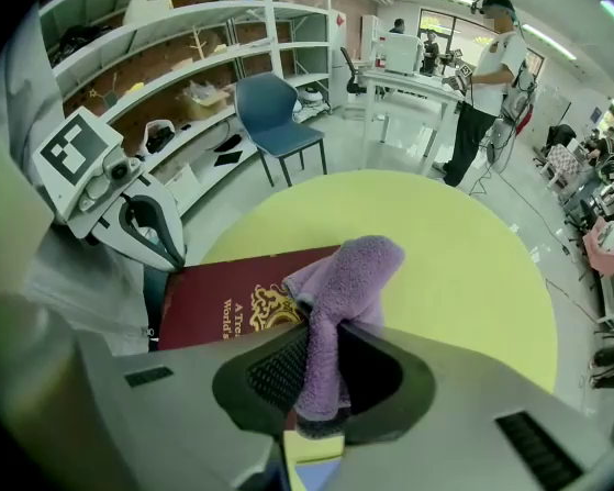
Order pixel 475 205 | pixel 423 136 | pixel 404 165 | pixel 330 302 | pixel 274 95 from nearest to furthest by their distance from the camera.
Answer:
pixel 330 302, pixel 475 205, pixel 274 95, pixel 404 165, pixel 423 136

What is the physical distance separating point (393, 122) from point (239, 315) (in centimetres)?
282.4

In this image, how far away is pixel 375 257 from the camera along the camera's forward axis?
106mm

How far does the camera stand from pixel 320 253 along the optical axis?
163 mm

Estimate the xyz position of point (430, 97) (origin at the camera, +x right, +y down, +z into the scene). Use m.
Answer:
(0.708, -0.888, 0.604)

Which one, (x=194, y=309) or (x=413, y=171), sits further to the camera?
(x=413, y=171)

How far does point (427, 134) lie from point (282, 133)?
2.087 m

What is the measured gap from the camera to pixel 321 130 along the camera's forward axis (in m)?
1.818

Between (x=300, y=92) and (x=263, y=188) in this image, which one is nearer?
(x=263, y=188)

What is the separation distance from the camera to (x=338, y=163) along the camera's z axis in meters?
1.455

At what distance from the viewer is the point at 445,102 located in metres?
0.570

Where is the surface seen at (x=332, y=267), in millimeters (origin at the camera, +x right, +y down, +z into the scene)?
(18, 16, 114)

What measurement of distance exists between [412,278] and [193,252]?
138.7 cm

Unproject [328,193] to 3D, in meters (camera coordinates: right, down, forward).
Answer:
(0.035, -0.084, 0.257)

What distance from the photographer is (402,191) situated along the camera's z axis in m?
0.240

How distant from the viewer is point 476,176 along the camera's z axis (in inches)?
47.05

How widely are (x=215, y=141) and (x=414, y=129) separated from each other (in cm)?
258.5

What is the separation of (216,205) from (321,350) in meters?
1.518

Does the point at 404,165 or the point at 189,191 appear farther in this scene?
the point at 404,165

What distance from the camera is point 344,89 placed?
193.0 centimetres

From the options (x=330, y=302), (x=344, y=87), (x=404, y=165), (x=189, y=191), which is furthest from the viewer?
(x=344, y=87)

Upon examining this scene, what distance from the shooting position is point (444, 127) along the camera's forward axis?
676 mm

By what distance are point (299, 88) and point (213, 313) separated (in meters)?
2.675
